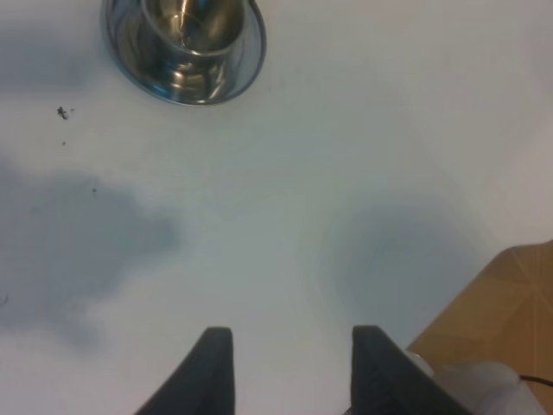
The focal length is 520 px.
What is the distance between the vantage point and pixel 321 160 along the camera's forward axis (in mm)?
344

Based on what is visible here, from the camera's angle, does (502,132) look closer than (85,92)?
No

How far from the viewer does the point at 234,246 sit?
31.0cm

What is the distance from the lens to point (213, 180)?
0.312m

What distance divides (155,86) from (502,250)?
0.879ft

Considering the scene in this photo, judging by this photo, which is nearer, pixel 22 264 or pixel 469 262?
pixel 22 264

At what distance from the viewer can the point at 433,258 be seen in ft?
1.196

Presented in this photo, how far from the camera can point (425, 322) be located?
353mm

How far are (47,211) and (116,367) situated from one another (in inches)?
3.48

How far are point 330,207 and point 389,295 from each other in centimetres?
6.9

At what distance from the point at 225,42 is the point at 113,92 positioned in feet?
0.228

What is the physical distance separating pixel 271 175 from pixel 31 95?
0.141 metres

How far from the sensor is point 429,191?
0.373 meters

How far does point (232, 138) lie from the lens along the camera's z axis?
32.1 centimetres

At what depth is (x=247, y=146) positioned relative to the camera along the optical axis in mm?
324

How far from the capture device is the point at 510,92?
1.360 ft

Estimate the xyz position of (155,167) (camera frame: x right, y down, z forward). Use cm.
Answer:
(-6.8, -2.2, 30.0)

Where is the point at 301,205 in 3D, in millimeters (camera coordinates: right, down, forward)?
(17, 0, 333)

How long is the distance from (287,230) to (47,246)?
136 millimetres

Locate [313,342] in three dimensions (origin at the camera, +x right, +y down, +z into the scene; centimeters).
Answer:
(2.3, 8.3, 31.9)
